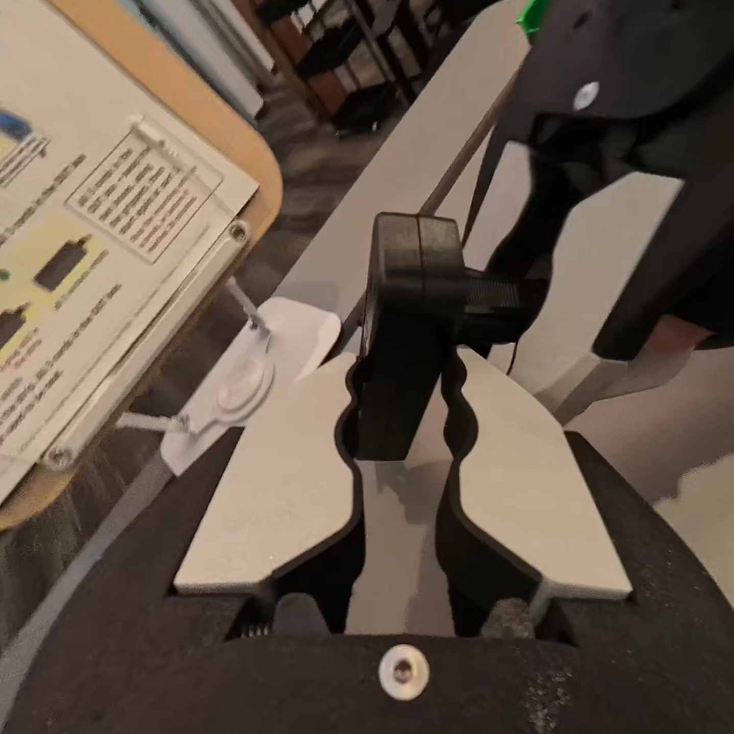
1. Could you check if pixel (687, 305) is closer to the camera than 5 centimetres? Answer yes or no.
no
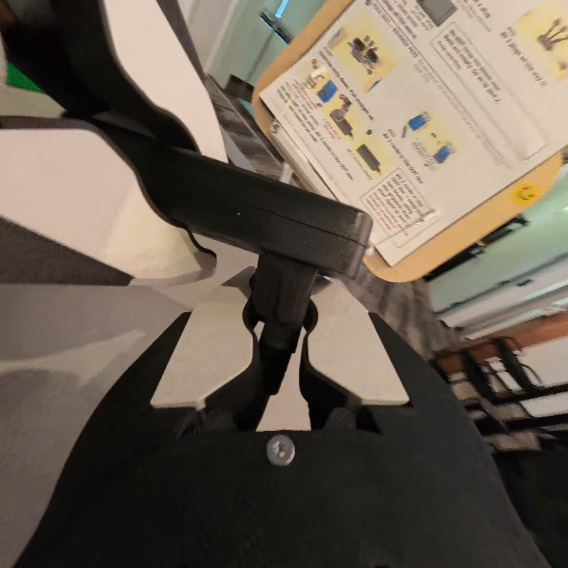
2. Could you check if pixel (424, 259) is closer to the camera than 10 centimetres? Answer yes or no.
no
